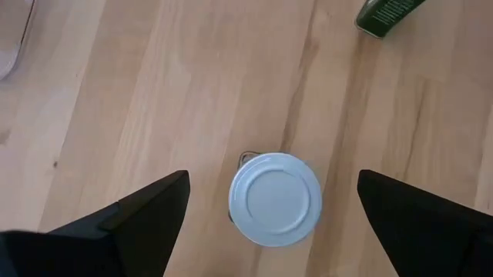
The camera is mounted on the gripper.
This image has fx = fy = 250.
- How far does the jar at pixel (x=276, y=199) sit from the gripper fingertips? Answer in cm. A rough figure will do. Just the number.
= 1
